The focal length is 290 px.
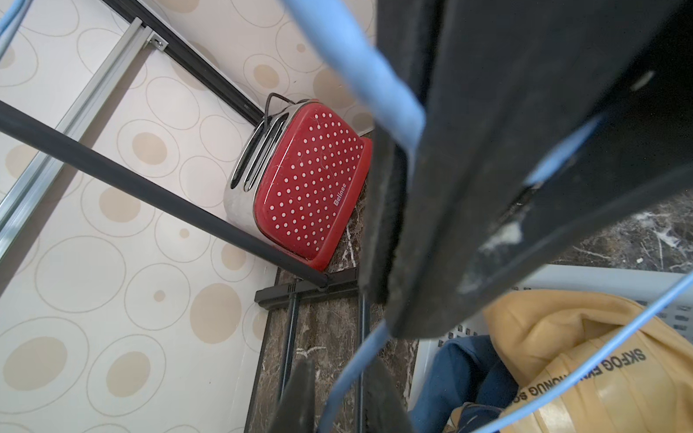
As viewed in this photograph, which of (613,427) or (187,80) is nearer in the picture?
(613,427)

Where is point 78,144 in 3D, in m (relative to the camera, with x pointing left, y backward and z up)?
(0.254, -0.268, 0.065)

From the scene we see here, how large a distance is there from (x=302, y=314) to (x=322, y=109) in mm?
357

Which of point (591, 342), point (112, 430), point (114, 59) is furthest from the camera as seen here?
point (114, 59)

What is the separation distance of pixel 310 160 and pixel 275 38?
27.1 centimetres

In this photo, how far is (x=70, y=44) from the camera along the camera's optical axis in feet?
1.53

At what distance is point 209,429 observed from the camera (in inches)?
20.58

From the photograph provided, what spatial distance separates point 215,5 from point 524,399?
69.1 cm

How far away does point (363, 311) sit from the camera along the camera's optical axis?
444mm

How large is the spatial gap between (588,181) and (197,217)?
367 millimetres

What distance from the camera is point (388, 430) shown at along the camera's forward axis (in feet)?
0.22

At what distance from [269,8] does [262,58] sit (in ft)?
0.34

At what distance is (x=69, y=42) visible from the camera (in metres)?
0.47

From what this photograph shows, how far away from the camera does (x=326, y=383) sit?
46.8 centimetres

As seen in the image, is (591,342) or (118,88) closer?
(591,342)

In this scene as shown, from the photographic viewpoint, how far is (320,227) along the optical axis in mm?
535

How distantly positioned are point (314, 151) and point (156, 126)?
1.050 ft

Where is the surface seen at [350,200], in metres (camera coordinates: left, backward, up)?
(-0.008, -0.570, 0.030)

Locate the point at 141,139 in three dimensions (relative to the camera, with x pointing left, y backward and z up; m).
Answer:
(0.379, -0.526, 0.134)

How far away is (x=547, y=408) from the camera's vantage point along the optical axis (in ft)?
0.56

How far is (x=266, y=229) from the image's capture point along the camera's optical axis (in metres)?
0.47

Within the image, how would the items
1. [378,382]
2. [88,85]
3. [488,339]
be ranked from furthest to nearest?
[88,85] > [488,339] > [378,382]
